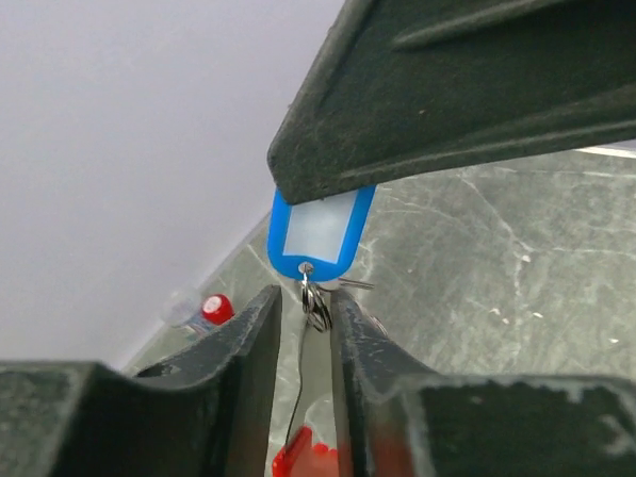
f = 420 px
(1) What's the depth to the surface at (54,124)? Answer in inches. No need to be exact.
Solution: 18 inches
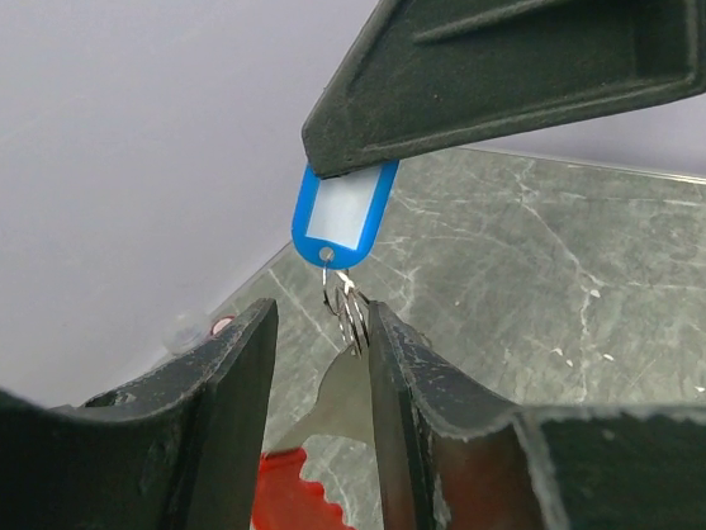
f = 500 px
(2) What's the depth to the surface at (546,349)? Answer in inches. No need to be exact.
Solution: 18 inches
